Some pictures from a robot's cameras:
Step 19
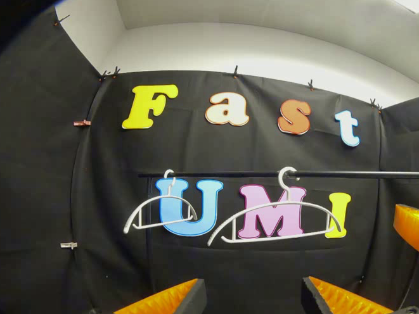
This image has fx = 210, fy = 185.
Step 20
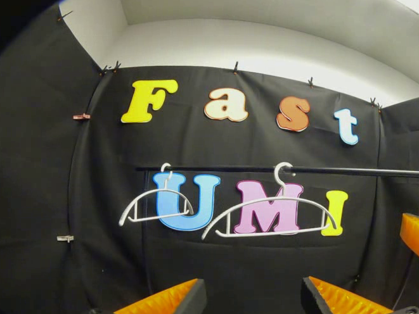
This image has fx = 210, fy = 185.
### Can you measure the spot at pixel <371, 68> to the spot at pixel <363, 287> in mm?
2108 millimetres

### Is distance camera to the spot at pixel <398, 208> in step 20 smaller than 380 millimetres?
no

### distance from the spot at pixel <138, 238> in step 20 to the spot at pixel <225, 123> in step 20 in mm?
817 millimetres

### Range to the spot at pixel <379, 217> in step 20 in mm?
809 millimetres

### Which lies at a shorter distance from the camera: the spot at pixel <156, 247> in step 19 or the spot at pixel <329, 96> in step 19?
the spot at pixel <156, 247> in step 19

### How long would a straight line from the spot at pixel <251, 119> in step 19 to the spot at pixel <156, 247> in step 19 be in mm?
913 millimetres

